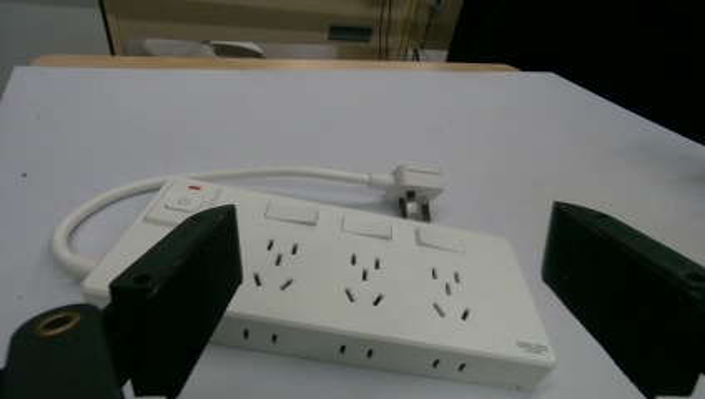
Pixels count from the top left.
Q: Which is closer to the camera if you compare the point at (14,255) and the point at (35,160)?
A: The point at (14,255).
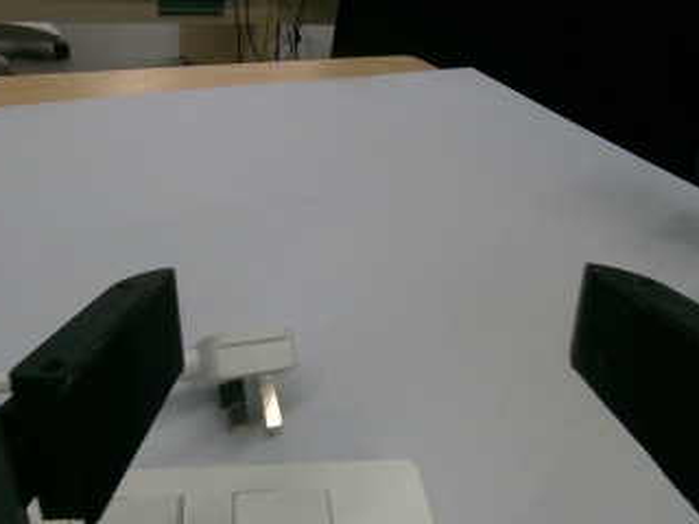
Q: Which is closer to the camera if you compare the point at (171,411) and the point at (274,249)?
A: The point at (171,411).
